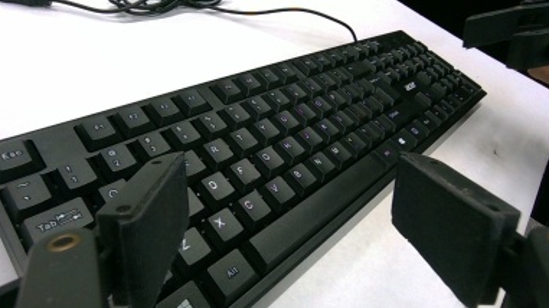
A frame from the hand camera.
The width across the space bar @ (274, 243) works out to 0.6 inches.
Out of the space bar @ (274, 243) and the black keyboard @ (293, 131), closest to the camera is the space bar.
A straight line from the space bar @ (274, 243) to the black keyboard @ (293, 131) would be 3.2 inches long.
